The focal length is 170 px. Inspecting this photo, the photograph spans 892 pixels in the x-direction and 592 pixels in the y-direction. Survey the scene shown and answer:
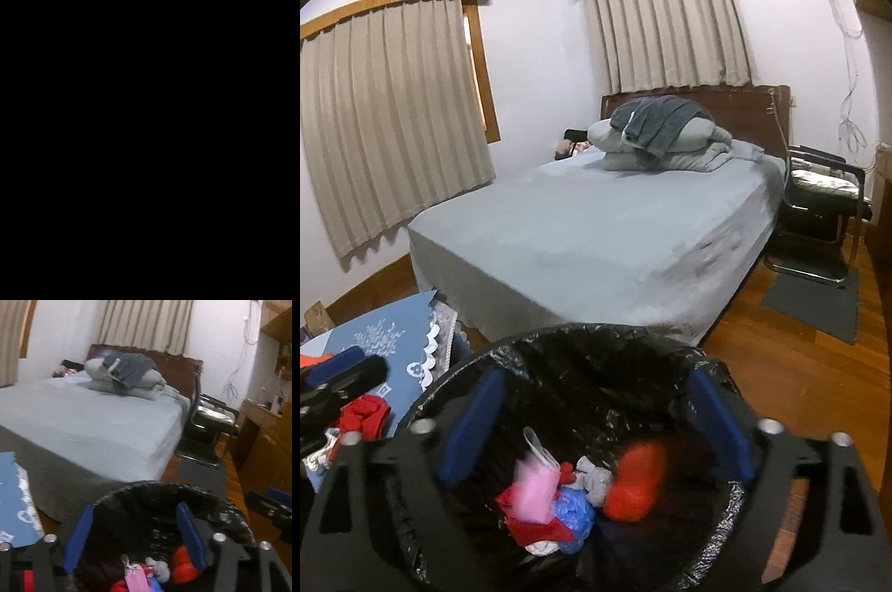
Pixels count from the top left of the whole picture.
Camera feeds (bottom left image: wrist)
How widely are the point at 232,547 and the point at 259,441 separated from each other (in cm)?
165.0

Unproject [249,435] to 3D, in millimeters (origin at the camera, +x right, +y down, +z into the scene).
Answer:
(1180, -148, 1647)

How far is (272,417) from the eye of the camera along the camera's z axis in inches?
45.31

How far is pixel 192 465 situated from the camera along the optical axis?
1.514 m

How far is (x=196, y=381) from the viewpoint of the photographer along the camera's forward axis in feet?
4.596

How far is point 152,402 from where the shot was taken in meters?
1.368

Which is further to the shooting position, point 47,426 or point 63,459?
point 47,426

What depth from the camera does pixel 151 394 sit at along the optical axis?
56.84 inches

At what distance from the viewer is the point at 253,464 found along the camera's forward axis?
1.350 m

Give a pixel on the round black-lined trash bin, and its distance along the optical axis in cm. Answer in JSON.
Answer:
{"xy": [229, 510], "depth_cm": 29.3}

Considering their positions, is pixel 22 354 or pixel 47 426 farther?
pixel 22 354

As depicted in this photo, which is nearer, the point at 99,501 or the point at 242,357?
the point at 99,501

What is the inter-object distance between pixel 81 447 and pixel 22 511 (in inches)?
13.30

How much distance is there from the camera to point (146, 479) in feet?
1.785

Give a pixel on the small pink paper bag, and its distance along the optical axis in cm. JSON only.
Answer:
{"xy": [139, 584], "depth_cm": 24.2}

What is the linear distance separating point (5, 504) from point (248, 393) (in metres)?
2.640

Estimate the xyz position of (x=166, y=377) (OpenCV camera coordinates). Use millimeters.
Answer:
(299, -954, 2185)

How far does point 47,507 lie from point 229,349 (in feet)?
8.630

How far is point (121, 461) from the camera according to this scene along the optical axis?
51.6cm
